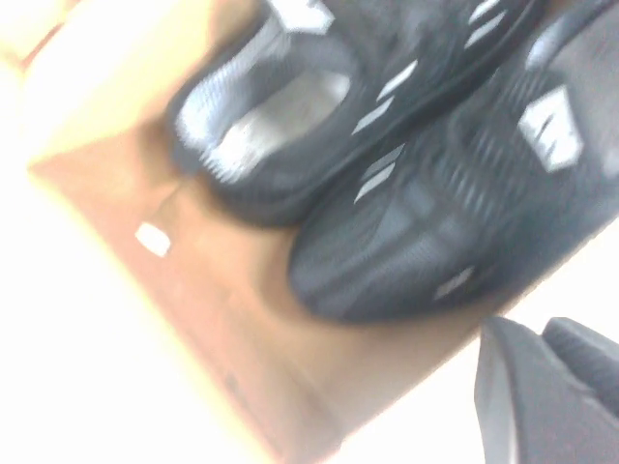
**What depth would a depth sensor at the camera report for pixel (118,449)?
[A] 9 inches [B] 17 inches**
[B] 17 inches

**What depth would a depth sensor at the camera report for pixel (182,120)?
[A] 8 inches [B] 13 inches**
[B] 13 inches

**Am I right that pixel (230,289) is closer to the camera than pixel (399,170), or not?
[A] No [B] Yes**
[A] No

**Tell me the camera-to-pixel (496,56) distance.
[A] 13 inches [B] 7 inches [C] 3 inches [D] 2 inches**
[A] 13 inches

